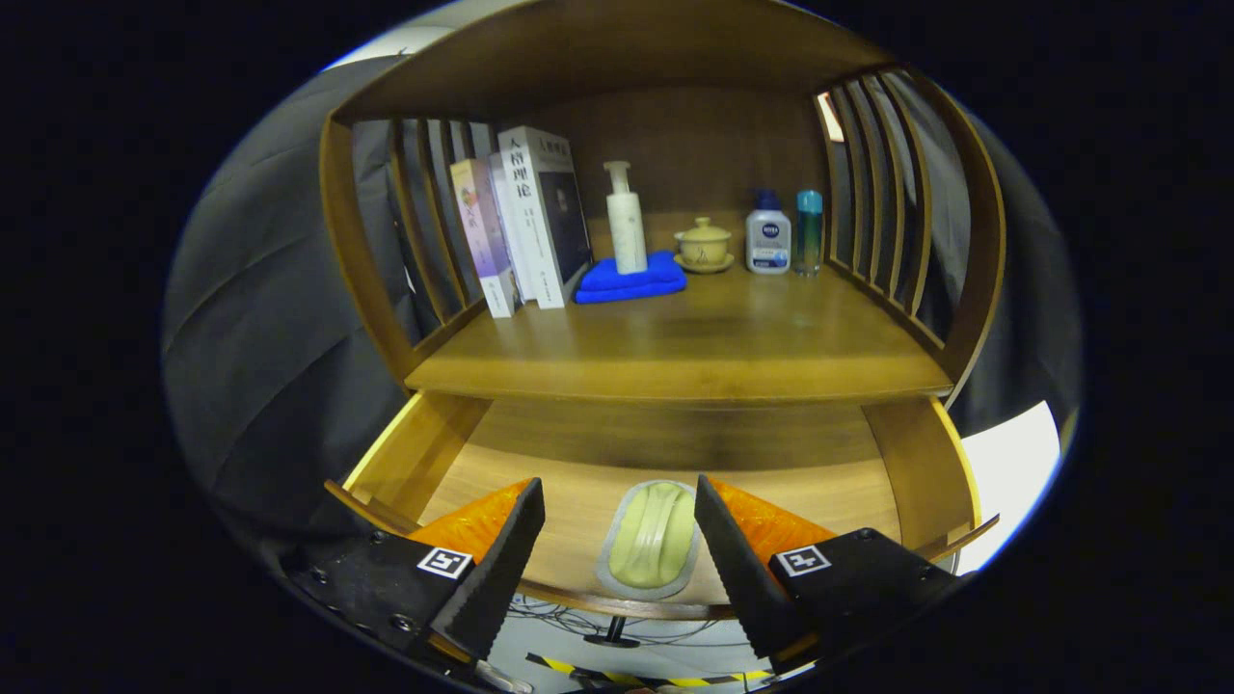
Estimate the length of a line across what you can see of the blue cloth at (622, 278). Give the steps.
Real size ~ 12.6 cm
Edge pixels: (579, 284), (681, 270)
Apparent size = sqrt((681 - 579)**2 + (284 - 270)**2) = 103 px
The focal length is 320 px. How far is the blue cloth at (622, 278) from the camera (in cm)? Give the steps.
Distance from the camera = focal length * real size / apparent size = 320 * 12.6 / 103 = 39.1 cm
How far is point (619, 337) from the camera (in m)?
0.292
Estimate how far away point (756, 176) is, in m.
0.375
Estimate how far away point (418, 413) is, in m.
0.273
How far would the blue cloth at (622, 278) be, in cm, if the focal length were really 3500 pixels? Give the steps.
Distance from the camera = focal length * real size / apparent size = 3500 * 12.6 / 103 = 428.2 cm
